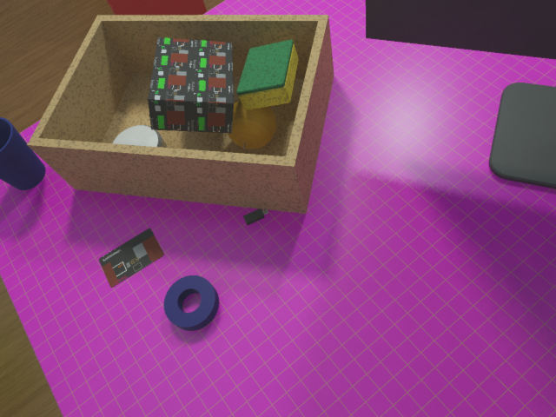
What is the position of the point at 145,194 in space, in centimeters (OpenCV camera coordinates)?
(-20.1, -2.2, 70.7)

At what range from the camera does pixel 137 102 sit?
0.813 m

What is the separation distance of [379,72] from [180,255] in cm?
42.8

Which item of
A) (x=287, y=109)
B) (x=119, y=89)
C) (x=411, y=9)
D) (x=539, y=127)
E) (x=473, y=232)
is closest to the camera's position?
(x=411, y=9)

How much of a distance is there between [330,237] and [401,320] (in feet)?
0.462

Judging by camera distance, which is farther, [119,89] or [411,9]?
[119,89]

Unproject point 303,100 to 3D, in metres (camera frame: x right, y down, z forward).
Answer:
(0.033, -0.139, 0.597)

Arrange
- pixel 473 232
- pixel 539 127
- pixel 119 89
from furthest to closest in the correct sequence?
pixel 119 89 > pixel 539 127 > pixel 473 232

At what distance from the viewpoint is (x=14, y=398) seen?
4.893 feet

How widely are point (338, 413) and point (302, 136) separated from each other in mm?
326

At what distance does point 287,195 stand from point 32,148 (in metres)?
0.363

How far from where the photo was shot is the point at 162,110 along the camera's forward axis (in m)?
0.607

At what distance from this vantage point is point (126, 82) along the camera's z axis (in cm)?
83.3

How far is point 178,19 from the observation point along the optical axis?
28.28 inches

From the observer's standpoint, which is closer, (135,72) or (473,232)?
(473,232)

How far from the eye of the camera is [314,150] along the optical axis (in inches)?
26.08

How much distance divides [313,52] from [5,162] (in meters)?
0.479

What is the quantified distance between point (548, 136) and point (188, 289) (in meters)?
0.528

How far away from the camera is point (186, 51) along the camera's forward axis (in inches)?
26.42

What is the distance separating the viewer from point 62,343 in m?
0.623

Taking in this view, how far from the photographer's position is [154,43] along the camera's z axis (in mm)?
772

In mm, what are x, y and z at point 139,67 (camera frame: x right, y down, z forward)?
(-248, -252, 833)

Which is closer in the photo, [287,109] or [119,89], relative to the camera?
[287,109]
